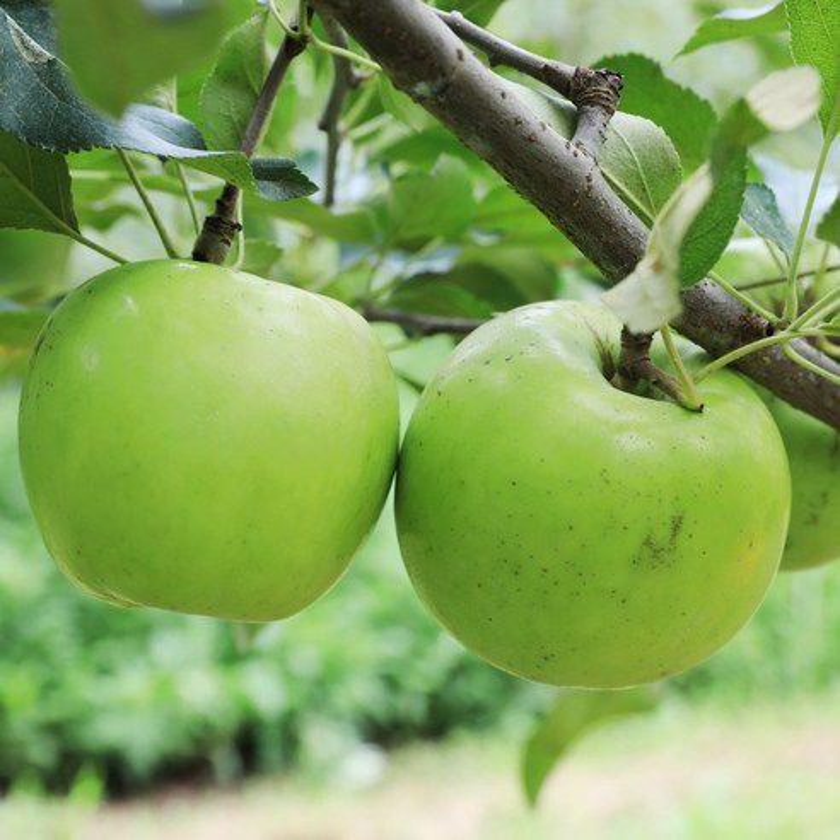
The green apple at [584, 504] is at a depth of 37.1 cm.
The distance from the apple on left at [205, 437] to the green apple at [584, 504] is 7.8 cm.
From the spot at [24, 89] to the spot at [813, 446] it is 21.1 cm.
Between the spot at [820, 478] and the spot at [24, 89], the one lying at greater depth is the spot at [820, 478].
